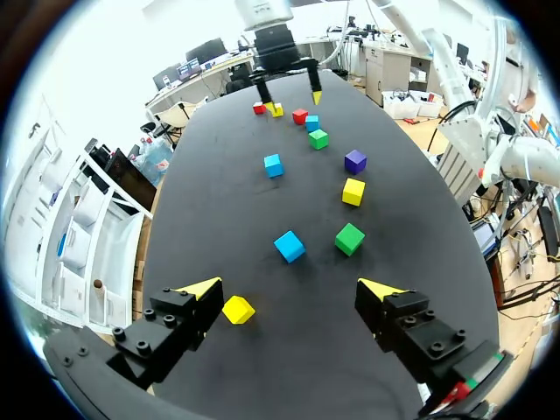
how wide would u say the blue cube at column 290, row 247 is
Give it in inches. 1.2
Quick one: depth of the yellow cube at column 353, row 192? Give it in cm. 27.8
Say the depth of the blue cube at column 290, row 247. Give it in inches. 10.0
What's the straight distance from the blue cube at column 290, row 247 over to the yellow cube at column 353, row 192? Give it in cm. 13.0
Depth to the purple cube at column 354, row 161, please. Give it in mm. 308
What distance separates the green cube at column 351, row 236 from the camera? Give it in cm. 24.3
